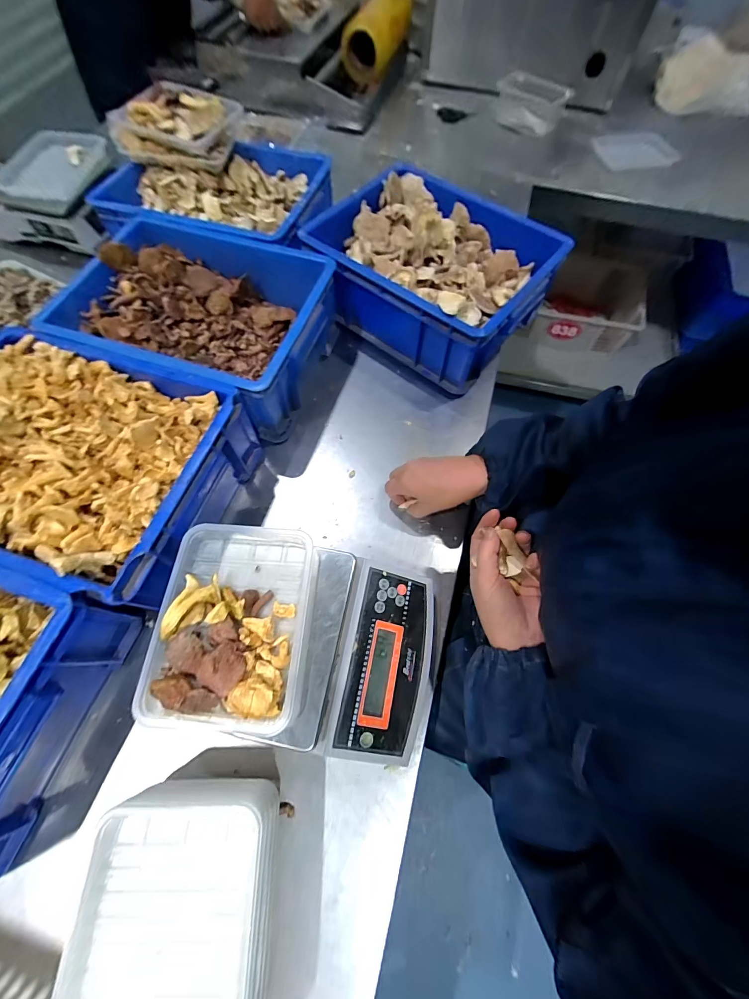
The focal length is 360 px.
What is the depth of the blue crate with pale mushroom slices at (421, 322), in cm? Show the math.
Endpoints: (337, 204), (525, 325)
Physical size ≈ 37.5 cm
Size in the image = √((525 − 337)² + (325 − 204)²) = 224 px
Distance = focal length × physical size / size in the image = 360 × 37.5 / 224 = 60.3 cm
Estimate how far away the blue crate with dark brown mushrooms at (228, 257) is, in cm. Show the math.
Endpoints: (44, 306), (288, 428)
Physical size ≈ 42.2 cm
Size in the image = √((288 − 44)² + (428 − 306)²) = 273 px
Distance = focal length × physical size / size in the image = 360 × 42.2 / 273 = 55.6 cm
